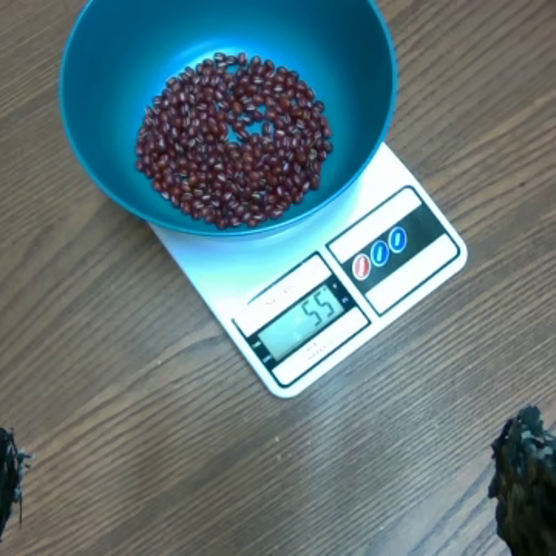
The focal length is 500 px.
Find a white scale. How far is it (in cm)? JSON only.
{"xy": [306, 286], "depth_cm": 30.7}
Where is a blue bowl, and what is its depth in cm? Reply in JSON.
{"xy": [138, 39], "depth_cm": 28.8}
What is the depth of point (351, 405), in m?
0.312
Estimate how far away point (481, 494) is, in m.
0.300
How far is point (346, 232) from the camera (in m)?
0.312
